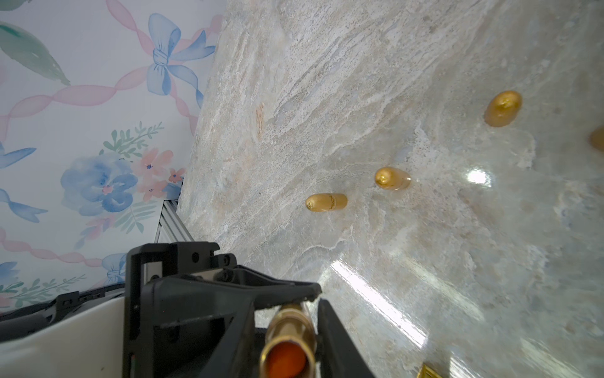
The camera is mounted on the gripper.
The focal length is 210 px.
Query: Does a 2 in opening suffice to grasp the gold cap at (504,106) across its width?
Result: yes
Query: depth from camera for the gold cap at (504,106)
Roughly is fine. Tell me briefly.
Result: The depth is 6 in.
